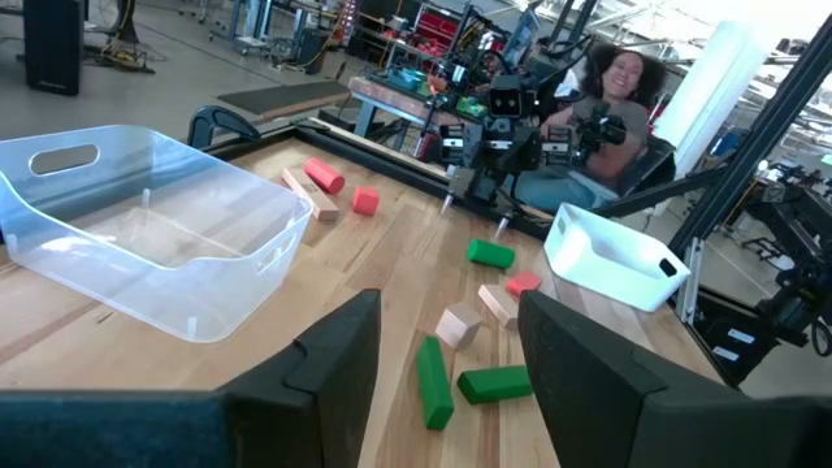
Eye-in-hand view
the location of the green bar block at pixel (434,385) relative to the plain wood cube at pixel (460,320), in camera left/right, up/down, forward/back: 2.7 cm to the left, 3.6 cm down and 7.4 cm back
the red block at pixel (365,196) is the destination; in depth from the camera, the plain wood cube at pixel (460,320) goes farther
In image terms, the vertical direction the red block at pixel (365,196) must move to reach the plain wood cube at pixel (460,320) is down.
